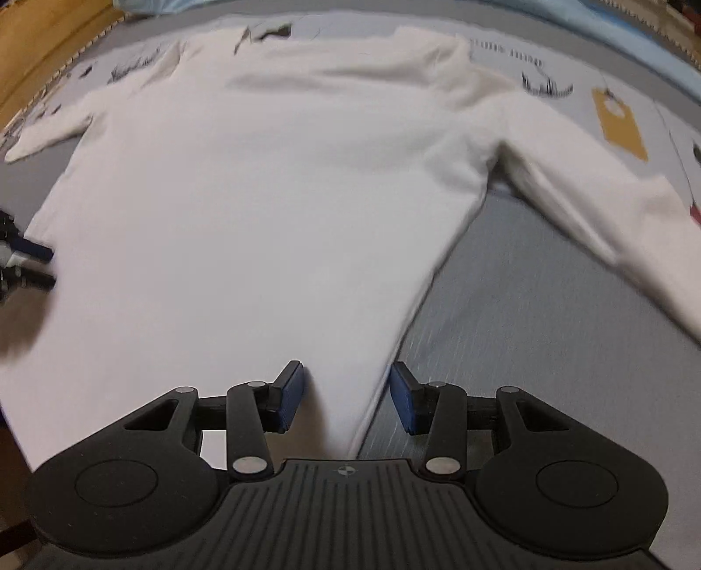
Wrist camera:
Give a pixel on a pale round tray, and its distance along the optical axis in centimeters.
I don't see a pale round tray.

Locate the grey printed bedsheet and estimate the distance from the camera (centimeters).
(547, 307), 16.9cm

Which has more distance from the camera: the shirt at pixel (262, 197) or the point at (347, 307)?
The shirt at pixel (262, 197) is the more distant one.

